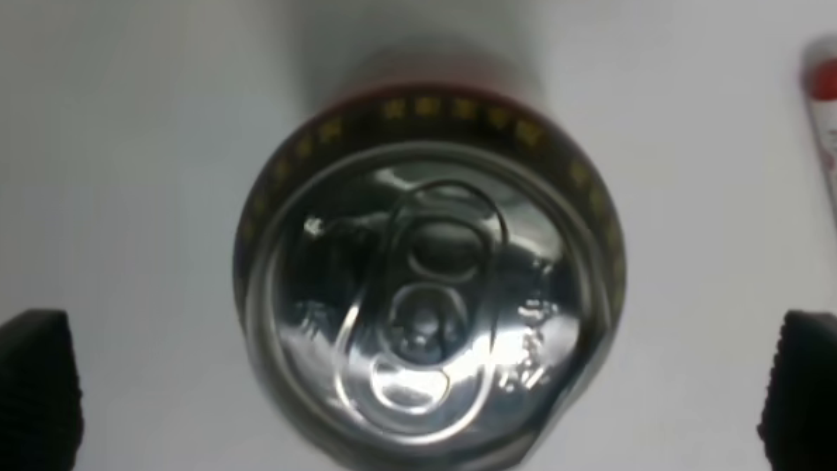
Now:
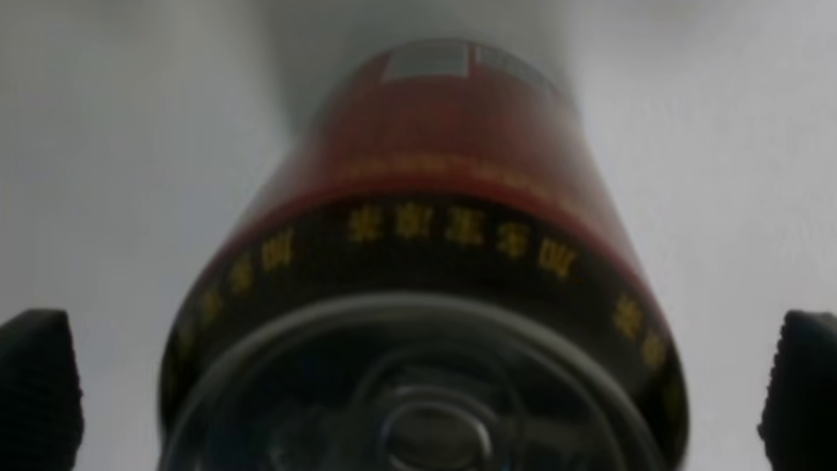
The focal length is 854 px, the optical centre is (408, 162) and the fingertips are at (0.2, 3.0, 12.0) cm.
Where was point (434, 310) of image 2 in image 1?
[446, 158]
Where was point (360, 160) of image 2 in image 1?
[385, 81]
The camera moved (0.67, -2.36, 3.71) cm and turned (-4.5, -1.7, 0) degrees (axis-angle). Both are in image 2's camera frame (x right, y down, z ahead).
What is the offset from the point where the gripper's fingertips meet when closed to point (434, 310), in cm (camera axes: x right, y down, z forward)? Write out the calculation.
In image 1: (446, 158)
Lens distortion: small
With the camera's turn undone = (446, 158) rotated by (4.5, 1.7, 0) degrees = (472, 91)
Shift in y = 91 - 310 = -219 px
Pixels from centre = 91 - 162 = -71 px
Depth = (focal length × move down - pixels from centre × move ahead) / shift = (854 × (-2.36) - (-71) × 3.71) / (-219) = (-2015.44 - (-263.41)) / (-219) = -1752.03 / (-219) = 8.0 cm
Right of the camera = (x - centre x) × depth / focal length = (434 - 408) × 8.0 / 854 = 0.2 cm
Down from the camera = (y - centre y) × depth / focal length = (310 - 162) × 8.0 / 854 = 1.4 cm
Offset = (right, down, depth) - fingertips = (0.2, 1.4, 8.0) - (0.2, 3.0, 12.0) = (0.0, -1.6, -4.0) cm
Is that point where the fingertips would close? no
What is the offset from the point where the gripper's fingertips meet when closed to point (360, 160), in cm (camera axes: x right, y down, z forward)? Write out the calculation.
In image 1: (385, 81)
Lens distortion: small
With the camera's turn undone = (385, 81) rotated by (4.5, 1.7, 0) degrees = (410, 13)
Shift in y = 13 - 160 = -147 px
Pixels from centre = 13 - 162 = -149 px
Depth = (focal length × move down - pixels from centre × move ahead) / shift = (854 × (-2.36) - (-149) × 3.71) / (-147) = (-2015.44 - (-552.79)) / (-147) = -1462.65 / (-147) = 10.0 cm
Right of the camera = (x - centre x) × depth / focal length = (360 - 408) × 10.0 / 854 = -0.6 cm
Down from the camera = (y - centre y) × depth / focal length = (160 - 162) × 10.0 / 854 = 0.0 cm
Offset = (right, down, depth) - fingertips = (-0.6, 0.0, 10.0) - (0.2, 3.0, 12.0) = (-0.8, -3.0, -2.0) cm
Is that point where the fingertips would close? no
